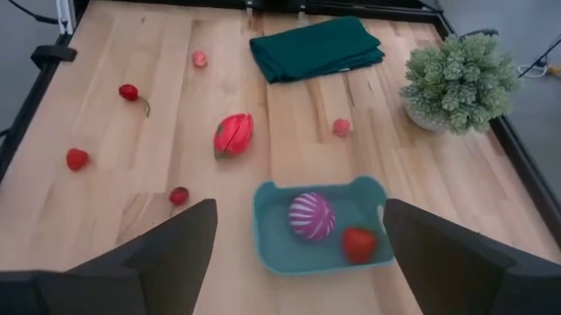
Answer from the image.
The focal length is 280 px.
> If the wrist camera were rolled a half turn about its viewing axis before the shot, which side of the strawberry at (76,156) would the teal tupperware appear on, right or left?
left
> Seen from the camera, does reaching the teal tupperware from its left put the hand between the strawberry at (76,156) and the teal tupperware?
yes
